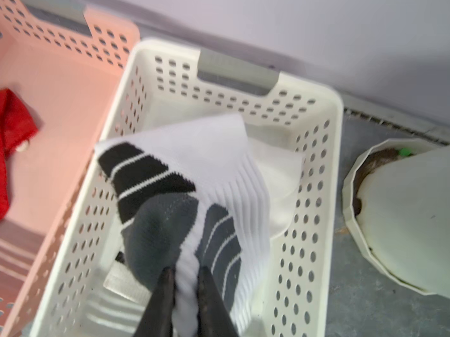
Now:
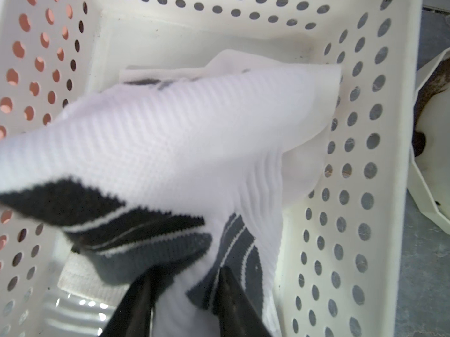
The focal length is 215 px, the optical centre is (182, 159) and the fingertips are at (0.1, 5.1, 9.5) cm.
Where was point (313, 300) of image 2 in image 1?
[285, 307]
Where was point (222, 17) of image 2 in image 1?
[232, 111]
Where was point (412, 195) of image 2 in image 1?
[356, 242]
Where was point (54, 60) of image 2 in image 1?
[132, 116]
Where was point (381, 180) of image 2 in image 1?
[321, 226]
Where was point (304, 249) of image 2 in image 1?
[280, 272]
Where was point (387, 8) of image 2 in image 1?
[326, 128]
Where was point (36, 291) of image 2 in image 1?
[86, 289]
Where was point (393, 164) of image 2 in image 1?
[326, 217]
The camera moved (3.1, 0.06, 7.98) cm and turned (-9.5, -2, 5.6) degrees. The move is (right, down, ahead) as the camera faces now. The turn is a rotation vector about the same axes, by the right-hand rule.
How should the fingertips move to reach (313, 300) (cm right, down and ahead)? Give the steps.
In image 1: (285, 307)
Lens distortion: small, but non-square pixels can throw off triangulation
Estimated depth ≈ 13.9 cm
Right of the camera ≈ 8.5 cm
Down from the camera ≈ 8.6 cm
From the fingertips = (right, down, depth) - fingertips = (8.5, 8.6, 13.9) - (0.1, 5.1, 9.5) = (8.4, 3.5, 4.4) cm
If I closed now, would that point be between the fingertips? no
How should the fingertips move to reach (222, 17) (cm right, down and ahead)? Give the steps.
In image 1: (232, 111)
Lens distortion: small, but non-square pixels can throw off triangulation
Estimated depth ≈ 17.1 cm
Right of the camera ≈ 3.1 cm
Down from the camera ≈ -10.5 cm
From the fingertips = (right, down, depth) - fingertips = (3.1, -10.5, 17.1) - (0.1, 5.1, 9.5) = (3.0, -15.6, 7.6) cm
If I closed now, would that point be between the fingertips? no
